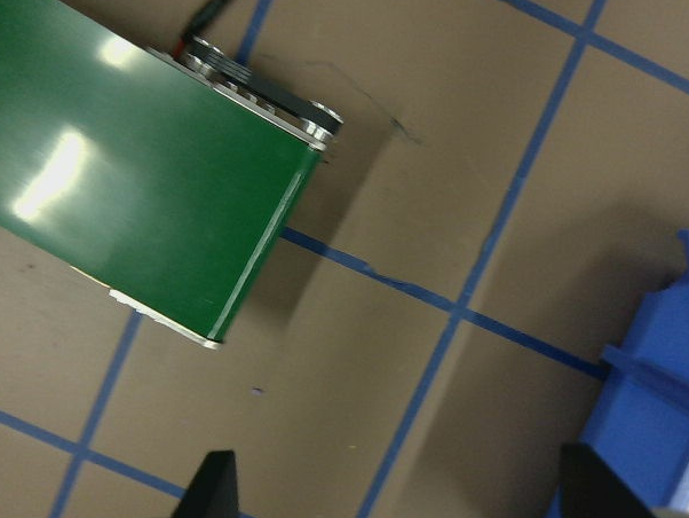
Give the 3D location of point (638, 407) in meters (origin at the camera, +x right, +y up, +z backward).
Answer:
(0.224, -0.113, -0.396)

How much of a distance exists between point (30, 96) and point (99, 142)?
53 mm

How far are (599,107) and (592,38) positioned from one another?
55 millimetres

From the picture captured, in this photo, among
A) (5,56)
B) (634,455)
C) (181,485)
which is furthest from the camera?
(181,485)

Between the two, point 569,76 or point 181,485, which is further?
point 181,485

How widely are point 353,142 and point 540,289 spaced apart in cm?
19.8

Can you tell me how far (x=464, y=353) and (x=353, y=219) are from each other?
14.7 cm

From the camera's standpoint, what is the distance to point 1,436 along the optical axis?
1.498 ft

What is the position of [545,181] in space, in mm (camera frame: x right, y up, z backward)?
(165, 63, -429)

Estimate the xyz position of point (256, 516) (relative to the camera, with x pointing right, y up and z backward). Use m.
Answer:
(-0.076, -0.224, -0.462)

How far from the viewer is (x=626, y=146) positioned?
1.395ft

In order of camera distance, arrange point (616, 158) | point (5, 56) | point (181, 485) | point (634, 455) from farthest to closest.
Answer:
point (181, 485)
point (616, 158)
point (634, 455)
point (5, 56)

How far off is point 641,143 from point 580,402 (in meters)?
0.22

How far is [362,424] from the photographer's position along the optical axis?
17.83 inches

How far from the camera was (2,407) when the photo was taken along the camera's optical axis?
453 millimetres

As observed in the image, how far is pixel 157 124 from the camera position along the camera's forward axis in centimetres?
35.5

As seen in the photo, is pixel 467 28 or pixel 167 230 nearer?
pixel 167 230

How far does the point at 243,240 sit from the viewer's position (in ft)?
1.19

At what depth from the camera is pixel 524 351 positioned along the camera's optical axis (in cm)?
44.4

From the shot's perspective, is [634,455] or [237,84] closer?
[237,84]

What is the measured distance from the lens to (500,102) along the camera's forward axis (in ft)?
1.39

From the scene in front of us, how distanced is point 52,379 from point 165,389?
9.5 centimetres

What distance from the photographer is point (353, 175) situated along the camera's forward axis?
0.43 metres
